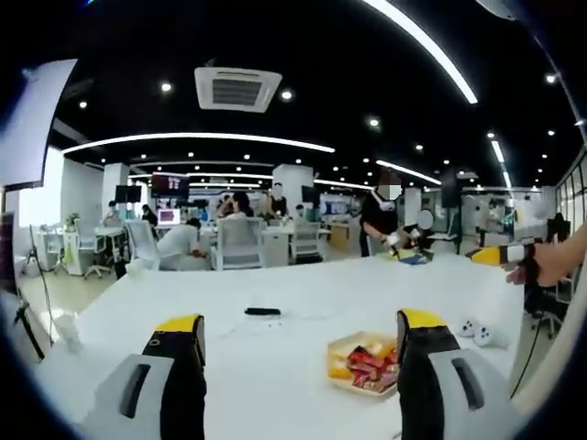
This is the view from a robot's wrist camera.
Is the black remote at pixel [262, 312] farther from the camera than the pale hexagonal container at pixel [362, 363], or is it the other way around?
1: the pale hexagonal container 2: the black remote
2
2.5ft: is the white table at pixel [229, 339] farther than that from the camera?
1: No 2: Yes
1
Relative to the camera, is the spot at [341, 173] nearer than the spot at [365, 115]?
1: Yes 2: No
2
